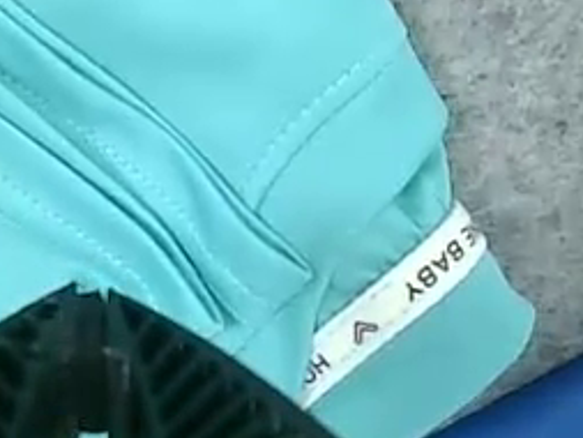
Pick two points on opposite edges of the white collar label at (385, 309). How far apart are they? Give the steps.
Actual size: about 4.2 cm
Opposite edges: (304, 382), (474, 230)
Apparent size = sqrt((474 - 304)^2 + (382 - 230)^2) = 228 px
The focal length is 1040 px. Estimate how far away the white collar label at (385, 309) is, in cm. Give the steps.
Depth = focal length * actual size / apparent size = 1040 * 4.2 / 228 = 19.2 cm
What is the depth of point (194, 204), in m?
0.19
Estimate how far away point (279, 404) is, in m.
0.11
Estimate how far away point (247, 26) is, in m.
0.18
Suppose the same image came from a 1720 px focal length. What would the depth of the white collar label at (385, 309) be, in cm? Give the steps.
Depth = focal length * actual size / apparent size = 1720 * 4.2 / 228 = 31.7 cm
